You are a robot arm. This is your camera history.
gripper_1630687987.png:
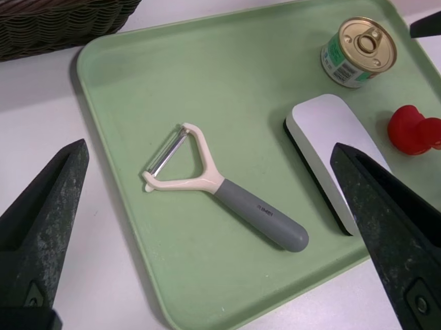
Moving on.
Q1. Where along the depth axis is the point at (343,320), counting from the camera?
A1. 282 mm.

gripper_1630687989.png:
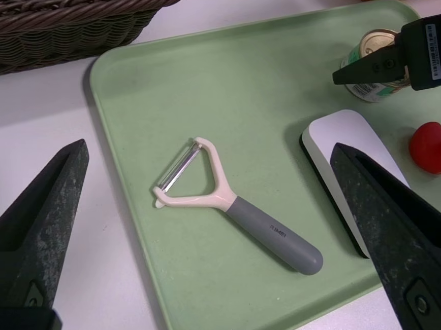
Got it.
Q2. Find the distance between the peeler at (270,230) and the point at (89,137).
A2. 166 mm.

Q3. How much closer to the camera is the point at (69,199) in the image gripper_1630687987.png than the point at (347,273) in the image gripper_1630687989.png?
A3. 190 mm.

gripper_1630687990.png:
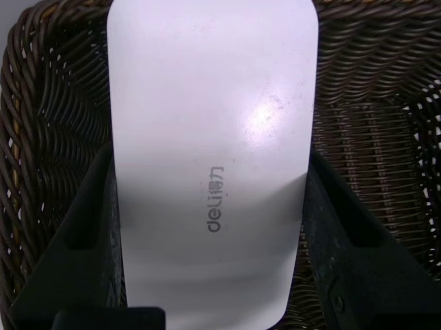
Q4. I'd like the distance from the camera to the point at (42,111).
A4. 142 mm.

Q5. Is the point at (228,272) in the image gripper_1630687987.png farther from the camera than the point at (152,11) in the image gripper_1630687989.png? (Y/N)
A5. Y.

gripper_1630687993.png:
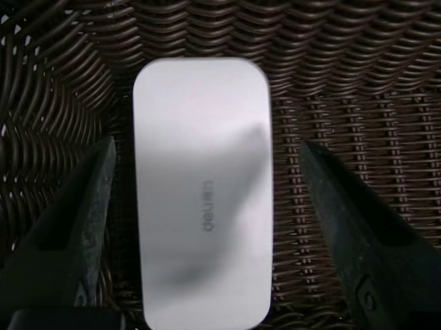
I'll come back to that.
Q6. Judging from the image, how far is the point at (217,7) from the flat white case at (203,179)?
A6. 71 mm.

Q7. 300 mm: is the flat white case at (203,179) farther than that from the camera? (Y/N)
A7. N.

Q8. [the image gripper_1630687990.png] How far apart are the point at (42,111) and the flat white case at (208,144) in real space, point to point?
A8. 86 mm.

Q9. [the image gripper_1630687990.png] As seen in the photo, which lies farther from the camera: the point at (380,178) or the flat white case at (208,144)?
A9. The point at (380,178).

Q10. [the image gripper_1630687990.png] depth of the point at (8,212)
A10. 125 mm.

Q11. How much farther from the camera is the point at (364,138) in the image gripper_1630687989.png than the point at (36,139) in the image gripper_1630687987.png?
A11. 50 mm.

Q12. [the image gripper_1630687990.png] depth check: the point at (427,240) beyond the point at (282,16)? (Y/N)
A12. Y.

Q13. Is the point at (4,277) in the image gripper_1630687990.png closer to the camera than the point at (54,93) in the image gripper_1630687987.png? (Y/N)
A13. Y.

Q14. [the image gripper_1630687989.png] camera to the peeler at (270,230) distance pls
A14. 259 mm.

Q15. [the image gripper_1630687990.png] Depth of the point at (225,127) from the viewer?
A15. 109 mm.

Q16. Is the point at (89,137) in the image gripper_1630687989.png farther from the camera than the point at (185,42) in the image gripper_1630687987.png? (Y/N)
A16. N.

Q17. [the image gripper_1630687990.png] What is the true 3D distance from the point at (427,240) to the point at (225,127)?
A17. 224 mm.

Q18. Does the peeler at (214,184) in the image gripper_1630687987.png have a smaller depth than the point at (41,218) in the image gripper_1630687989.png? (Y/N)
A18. N.

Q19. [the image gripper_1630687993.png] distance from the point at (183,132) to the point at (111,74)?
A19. 53 mm.

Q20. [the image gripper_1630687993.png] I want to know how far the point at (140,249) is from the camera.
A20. 145 mm.

